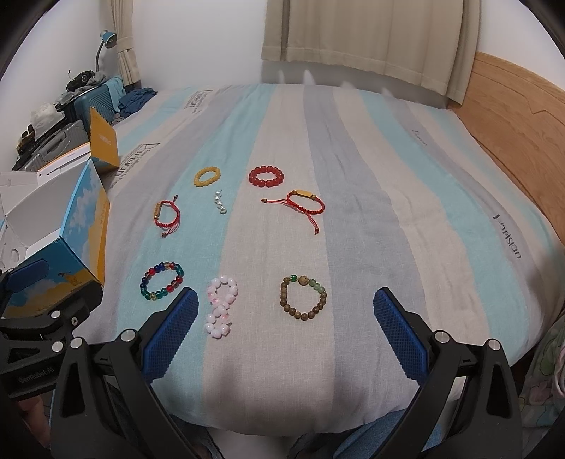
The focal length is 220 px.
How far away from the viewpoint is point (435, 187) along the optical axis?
1.484ft

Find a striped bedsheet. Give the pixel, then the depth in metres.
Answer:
(371,230), 0.341 metres

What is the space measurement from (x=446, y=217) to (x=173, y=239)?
52.1 cm

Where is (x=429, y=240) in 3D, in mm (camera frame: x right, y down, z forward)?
(251, 18, 330)

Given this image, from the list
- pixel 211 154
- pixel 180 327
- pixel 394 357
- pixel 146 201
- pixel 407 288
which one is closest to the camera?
pixel 180 327

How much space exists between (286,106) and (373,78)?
2.168 feet

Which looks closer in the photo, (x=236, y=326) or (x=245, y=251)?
(x=236, y=326)

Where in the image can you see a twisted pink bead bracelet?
(222,307)

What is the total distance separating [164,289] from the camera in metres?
0.248

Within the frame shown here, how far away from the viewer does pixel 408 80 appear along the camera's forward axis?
2.831 ft

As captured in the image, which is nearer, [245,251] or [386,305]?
[386,305]

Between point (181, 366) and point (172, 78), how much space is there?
143.5 cm

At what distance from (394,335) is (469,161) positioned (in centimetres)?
93.0

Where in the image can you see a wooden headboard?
[522, 117]

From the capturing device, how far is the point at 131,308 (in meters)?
0.224

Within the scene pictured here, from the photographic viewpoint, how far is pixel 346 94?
3.020ft

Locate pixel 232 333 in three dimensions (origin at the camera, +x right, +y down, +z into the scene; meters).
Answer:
(-0.065, 0.118, 0.224)

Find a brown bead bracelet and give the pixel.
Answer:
(304, 297)

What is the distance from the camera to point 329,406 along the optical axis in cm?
17.0

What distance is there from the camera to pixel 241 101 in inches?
32.58

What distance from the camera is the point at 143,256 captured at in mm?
280
